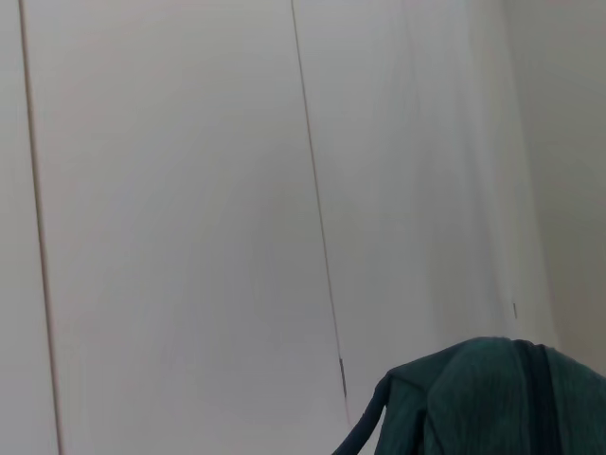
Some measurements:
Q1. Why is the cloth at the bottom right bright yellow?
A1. The cloth at the bottom right is not yellow; it is a dark green-teal colour.

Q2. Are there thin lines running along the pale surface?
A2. Yes, there are.

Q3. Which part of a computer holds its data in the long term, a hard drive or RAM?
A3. A hard drive.

Q4. How far back from the lens is pixel (580, 305)?
A4. The depth is 142.7 cm.

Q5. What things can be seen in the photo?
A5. A pale surface with long seams and a piece of dark fabric are in view.

Q6. I'm wondering how far the light panelled wall at (190, 190) is from pixel (212, 102).
A6. Around 10.3 cm.

Q7. Which one is closer to the lens, pixel (477, 160) or the light panelled wall at (190, 190), in this image?
A7. It looks like the light panelled wall at (190, 190) is nearer.

